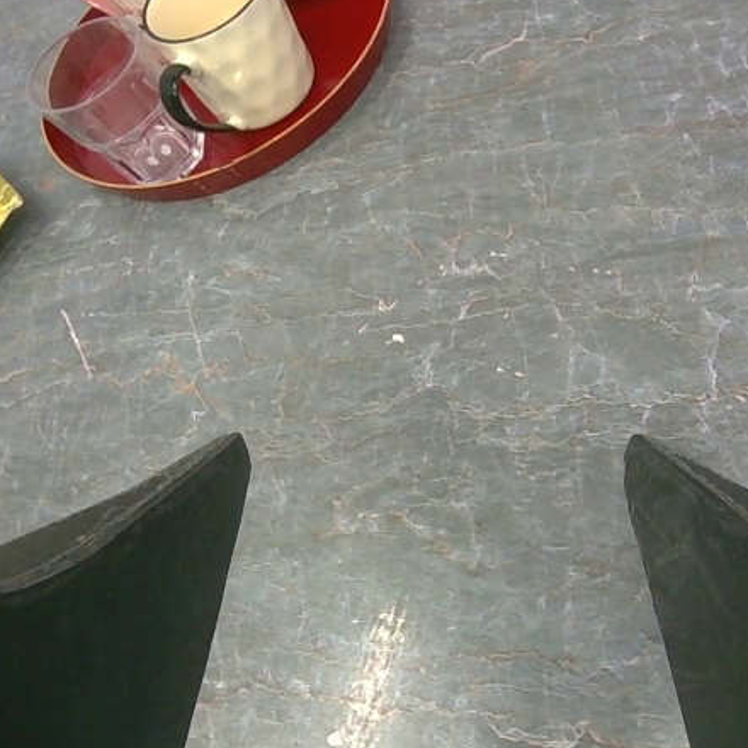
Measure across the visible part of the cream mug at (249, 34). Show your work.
True size ≈ 8.5 cm
Edge pixels: (170, 60), (293, 20)
Size in the image = √((293 − 170)² + (60 − 20)²) = 129 px
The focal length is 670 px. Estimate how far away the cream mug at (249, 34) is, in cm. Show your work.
Depth = focal length × true size / size in the image = 670 × 8.5 / 129 = 44.1 cm
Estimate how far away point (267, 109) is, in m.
0.466
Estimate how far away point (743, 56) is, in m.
0.406
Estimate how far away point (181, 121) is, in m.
0.428
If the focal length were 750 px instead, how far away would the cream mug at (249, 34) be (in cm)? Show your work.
Depth = focal length × true size / size in the image = 750 × 8.5 / 129 = 49.4 cm
